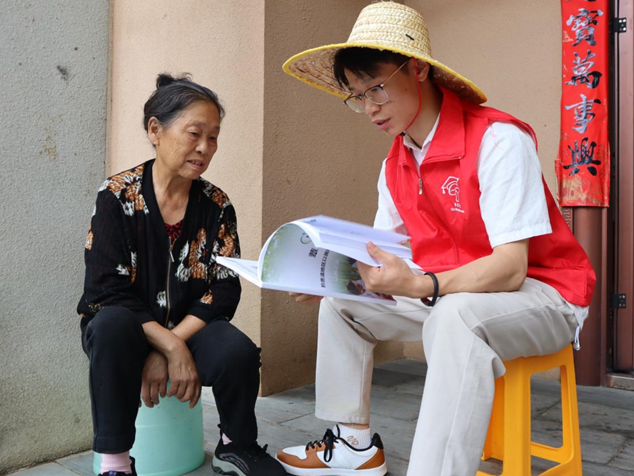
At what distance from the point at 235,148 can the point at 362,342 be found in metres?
1.38

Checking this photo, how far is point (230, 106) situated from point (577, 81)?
1713 millimetres

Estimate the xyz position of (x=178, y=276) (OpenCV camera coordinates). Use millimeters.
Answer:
(-424, 120, 1770)

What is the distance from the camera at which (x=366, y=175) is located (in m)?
3.23

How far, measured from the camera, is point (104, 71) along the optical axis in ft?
6.81

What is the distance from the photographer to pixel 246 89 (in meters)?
2.71

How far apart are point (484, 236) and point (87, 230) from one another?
1337mm

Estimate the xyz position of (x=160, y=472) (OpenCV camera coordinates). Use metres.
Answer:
(-0.47, 0.70, 1.74)

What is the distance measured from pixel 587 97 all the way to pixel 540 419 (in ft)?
5.08

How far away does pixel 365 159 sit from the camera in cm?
322

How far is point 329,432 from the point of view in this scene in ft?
5.84

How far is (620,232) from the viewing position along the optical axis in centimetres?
288

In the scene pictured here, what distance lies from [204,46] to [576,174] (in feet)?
6.45

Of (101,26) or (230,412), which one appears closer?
(230,412)

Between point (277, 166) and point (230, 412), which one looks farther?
point (277, 166)

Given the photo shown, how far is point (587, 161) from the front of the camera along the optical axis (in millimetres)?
2757

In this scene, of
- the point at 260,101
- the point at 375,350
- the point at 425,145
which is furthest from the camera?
the point at 375,350

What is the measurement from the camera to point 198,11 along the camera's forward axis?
116 inches

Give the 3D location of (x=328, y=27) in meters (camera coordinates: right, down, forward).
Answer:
(0.06, -1.09, 2.97)

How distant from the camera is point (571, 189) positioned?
280 cm

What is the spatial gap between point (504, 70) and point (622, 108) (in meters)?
0.63

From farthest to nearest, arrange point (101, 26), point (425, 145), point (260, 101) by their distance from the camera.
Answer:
1. point (260, 101)
2. point (101, 26)
3. point (425, 145)

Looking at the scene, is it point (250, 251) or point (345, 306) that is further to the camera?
point (250, 251)
